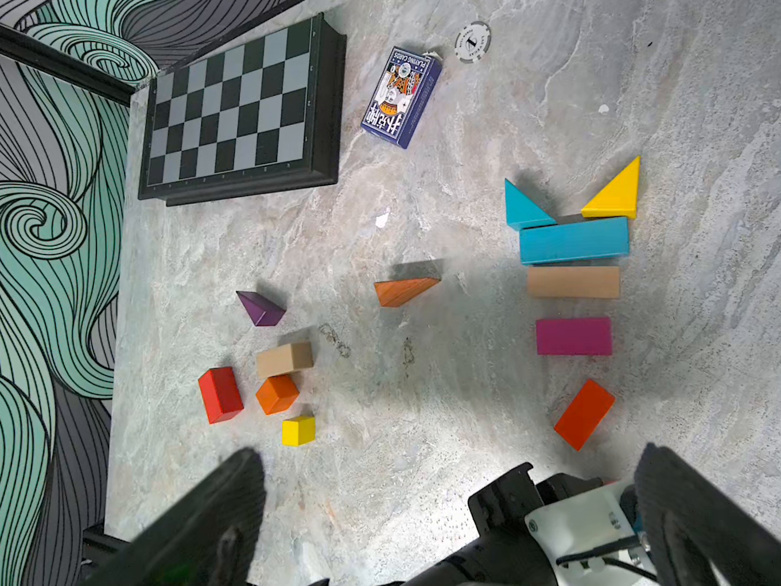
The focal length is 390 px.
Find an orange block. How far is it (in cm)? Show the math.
Location: (591, 406)
Opposite edges: (565, 440), (603, 388)
Size in pixels = sqrt((603 - 565)^2 + (440 - 388)^2) = 64 px
Actual size: about 5.1 cm
Depth = focal length * actual size / size in pixels = 390 * 5.1 / 64 = 31.1 cm
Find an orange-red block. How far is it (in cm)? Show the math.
Location: (224, 404)
Opposite edges: (214, 368), (227, 419)
Size in pixels = sqrt((227 - 214)^2 + (419 - 368)^2) = 53 px
Actual size: about 6.3 cm
Depth = focal length * actual size / size in pixels = 390 * 6.3 / 53 = 46.4 cm
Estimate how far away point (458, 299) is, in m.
0.381
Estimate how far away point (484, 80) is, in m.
0.397
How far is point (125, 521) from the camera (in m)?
0.579
